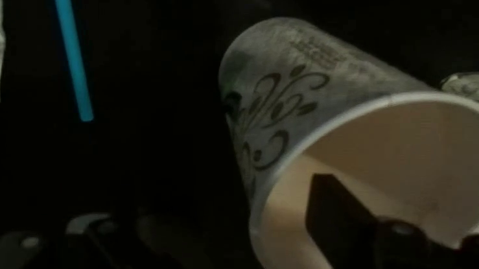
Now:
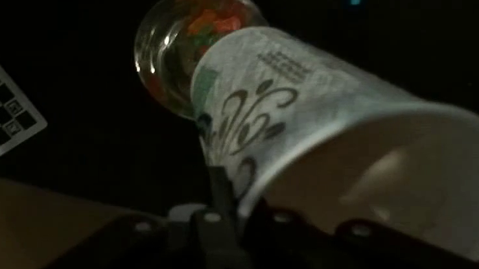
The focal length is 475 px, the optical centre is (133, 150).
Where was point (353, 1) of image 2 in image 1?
[84, 118]
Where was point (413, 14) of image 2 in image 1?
[169, 125]
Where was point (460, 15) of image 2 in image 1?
[227, 122]
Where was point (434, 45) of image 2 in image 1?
[205, 161]
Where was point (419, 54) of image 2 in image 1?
[189, 173]
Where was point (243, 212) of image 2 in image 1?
on the gripper
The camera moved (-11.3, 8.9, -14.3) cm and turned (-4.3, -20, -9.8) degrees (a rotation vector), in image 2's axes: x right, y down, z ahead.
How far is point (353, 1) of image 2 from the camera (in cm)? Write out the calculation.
Match in image 1: (84, 118)
Lens distortion: small
Corrected for the turn = (84, 118) rotated by (4.3, 20, 9.8) degrees = (262, 87)
Shift in x = 262 - 353 = -91 px
Pixels from centre = 262 - 133 = 129 px
Depth = (focal length × move right - pixels from centre × move ahead) / shift = (475 × (-11.3) - 129 × (-14.3)) / (-91) = (-5367.5 - (-1844.7)) / (-91) = -3522.8 / (-91) = 38.7 cm
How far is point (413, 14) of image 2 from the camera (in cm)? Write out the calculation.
Match in image 1: (169, 125)
Lens distortion: small
Corrected for the turn = (169, 125) rotated by (4.3, 20, 9.8) degrees = (356, 107)
Shift in y = 107 - 14 = 93 px
Pixels from centre = 107 - 150 = -43 px
Depth = (focal length × move down - pixels from centre × move ahead) / shift = (475 × 8.9 - (-43) × (-14.3)) / 93 = (4227.5 - 614.9) / 93 = 3612.6 / 93 = 38.8 cm
